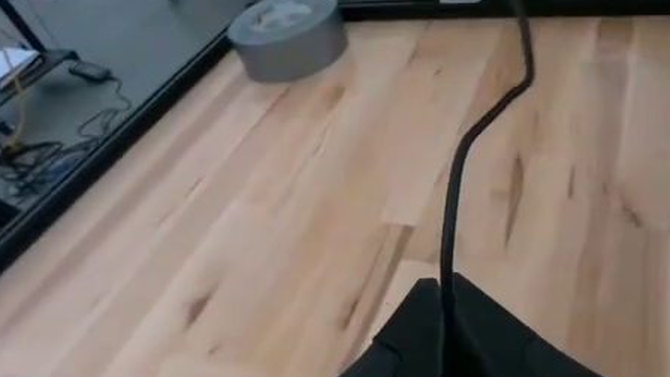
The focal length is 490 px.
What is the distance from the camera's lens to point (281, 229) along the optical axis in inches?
15.94

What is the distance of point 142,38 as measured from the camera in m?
2.827

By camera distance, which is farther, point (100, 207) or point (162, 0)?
point (162, 0)

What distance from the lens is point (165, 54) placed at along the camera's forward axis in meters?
2.586

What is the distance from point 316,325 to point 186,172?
0.245 meters

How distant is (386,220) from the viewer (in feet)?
1.240

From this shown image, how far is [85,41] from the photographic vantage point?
3.010 m

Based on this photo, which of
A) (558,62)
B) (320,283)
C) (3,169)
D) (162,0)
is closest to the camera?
(320,283)

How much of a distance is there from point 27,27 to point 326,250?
290.5 cm

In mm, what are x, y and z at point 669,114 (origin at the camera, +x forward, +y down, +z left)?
(371, -61, -274)

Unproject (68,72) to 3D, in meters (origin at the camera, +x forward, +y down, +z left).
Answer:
(2.742, -0.603, 1.390)

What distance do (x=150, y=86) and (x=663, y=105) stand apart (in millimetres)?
2327

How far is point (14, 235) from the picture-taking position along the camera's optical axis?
479 millimetres

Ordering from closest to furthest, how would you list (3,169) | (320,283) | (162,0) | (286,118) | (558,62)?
(320,283) < (558,62) < (286,118) < (3,169) < (162,0)

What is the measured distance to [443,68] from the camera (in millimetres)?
509

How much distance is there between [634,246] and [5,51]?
9.975 ft

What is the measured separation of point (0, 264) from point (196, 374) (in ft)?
0.844

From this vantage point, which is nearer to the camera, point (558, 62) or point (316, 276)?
point (316, 276)

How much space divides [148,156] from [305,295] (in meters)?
0.285

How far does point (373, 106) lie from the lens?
1.625 feet

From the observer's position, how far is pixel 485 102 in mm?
448

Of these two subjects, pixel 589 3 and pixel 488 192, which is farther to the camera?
pixel 589 3

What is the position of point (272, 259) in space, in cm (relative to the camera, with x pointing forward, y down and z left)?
(38.4, 5.6, 4.7)
